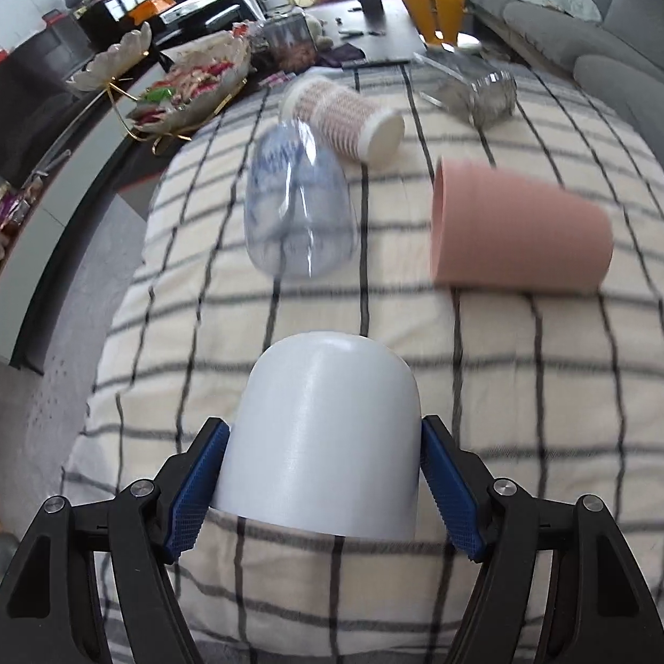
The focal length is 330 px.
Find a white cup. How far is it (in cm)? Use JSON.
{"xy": [325, 435], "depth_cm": 8.4}
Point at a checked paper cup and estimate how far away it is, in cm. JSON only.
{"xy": [345, 114], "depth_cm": 21.4}
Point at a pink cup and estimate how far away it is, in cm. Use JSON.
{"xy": [515, 237], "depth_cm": 13.7}
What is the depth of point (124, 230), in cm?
121.1
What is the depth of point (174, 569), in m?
0.17
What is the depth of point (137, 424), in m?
0.22
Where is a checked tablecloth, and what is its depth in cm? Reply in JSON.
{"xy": [558, 396], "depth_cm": 15.2}
